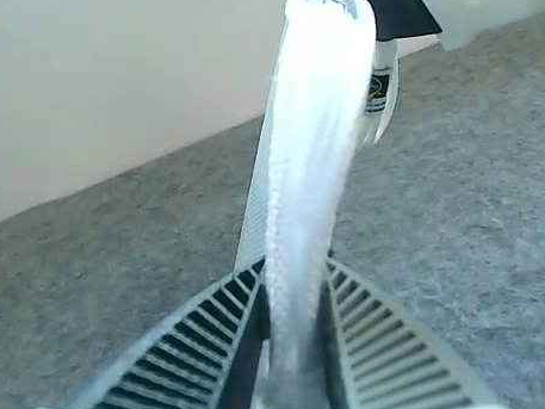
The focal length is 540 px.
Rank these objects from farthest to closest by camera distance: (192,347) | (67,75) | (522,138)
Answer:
(67,75) → (522,138) → (192,347)

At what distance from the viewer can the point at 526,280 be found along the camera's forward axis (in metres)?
0.298

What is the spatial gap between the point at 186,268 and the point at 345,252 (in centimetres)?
11.2

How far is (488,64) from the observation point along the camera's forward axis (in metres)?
0.476

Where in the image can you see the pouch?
[310, 174]

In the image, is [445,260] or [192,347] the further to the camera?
[445,260]

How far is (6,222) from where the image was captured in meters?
0.488

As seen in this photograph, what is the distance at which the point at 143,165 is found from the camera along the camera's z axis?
0.506 meters

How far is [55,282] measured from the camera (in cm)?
40.9

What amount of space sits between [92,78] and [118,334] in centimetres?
22.9

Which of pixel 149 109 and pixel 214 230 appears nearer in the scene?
pixel 214 230

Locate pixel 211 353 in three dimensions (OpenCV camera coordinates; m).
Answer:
(-0.011, 0.027, 0.100)

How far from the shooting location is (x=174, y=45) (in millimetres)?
467

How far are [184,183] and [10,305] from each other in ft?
0.518

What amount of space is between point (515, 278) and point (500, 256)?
0.69 inches

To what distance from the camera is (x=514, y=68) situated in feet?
1.510

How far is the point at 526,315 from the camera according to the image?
28.3 centimetres

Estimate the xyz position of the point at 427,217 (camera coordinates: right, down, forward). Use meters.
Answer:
(0.103, 0.009, 0.355)
